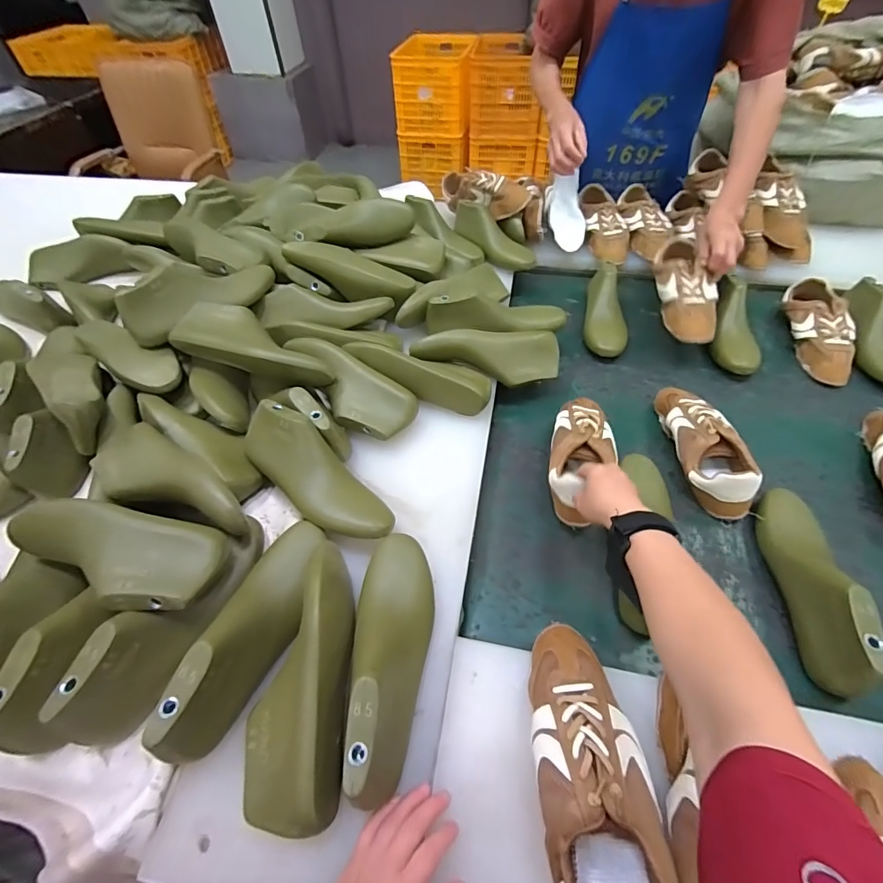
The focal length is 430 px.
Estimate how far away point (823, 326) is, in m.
0.77
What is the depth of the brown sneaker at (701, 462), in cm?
66.1
